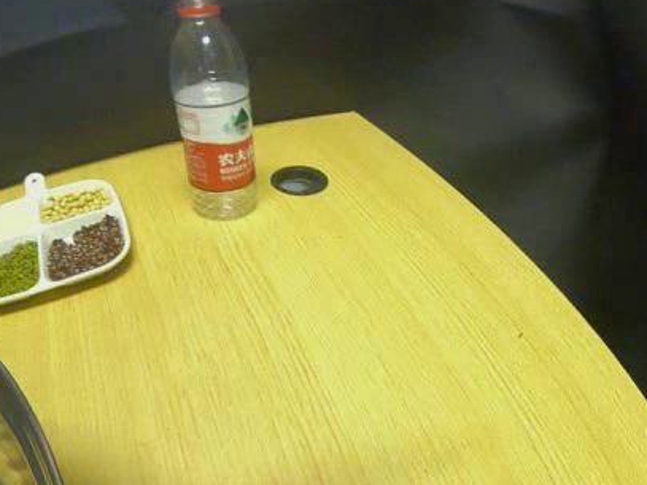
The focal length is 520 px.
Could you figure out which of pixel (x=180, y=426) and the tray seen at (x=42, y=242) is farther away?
My answer is the tray seen at (x=42, y=242).
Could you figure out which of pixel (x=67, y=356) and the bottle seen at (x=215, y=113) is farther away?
My answer is the bottle seen at (x=215, y=113).
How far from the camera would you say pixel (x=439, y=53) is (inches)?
Pixel (x=439, y=53) sits about 23.3 inches away.
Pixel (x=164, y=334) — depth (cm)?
Around 33.1 centimeters.
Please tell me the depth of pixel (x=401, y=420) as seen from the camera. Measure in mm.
285 millimeters, roughly.
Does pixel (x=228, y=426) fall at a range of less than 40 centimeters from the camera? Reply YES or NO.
YES
